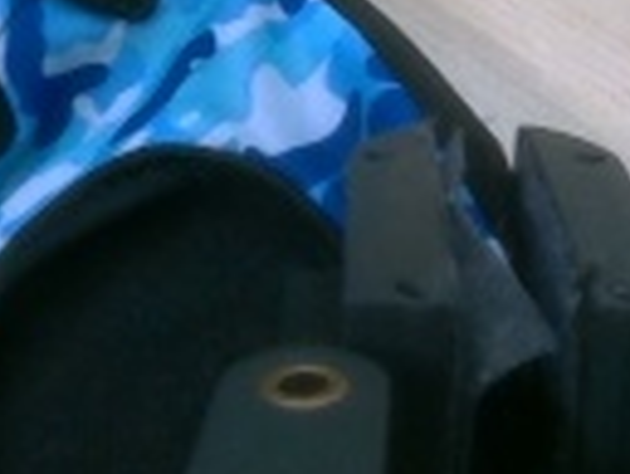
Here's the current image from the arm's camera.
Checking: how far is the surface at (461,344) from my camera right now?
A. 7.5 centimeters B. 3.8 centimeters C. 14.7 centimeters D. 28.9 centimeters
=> A.
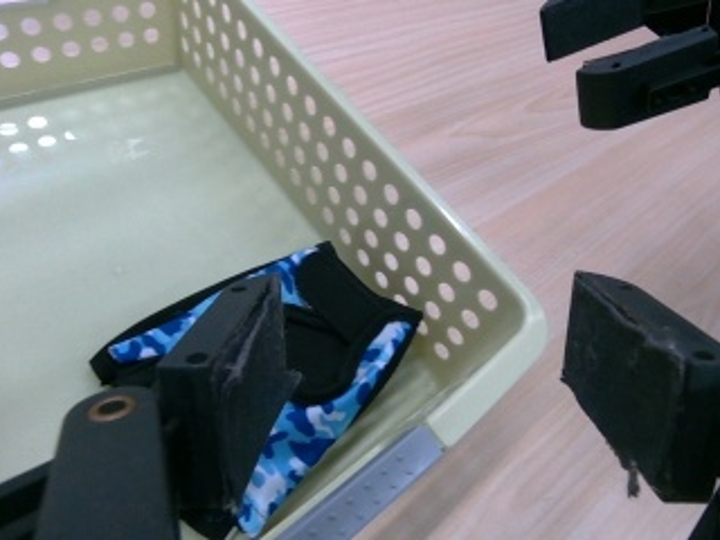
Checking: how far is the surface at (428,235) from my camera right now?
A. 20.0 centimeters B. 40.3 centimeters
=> A.
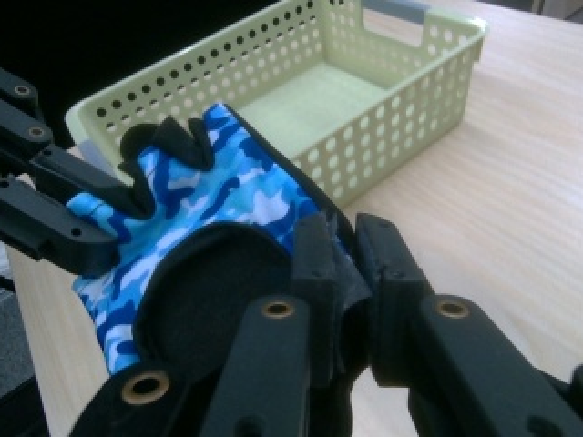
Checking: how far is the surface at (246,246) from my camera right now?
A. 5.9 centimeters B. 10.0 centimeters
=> B.
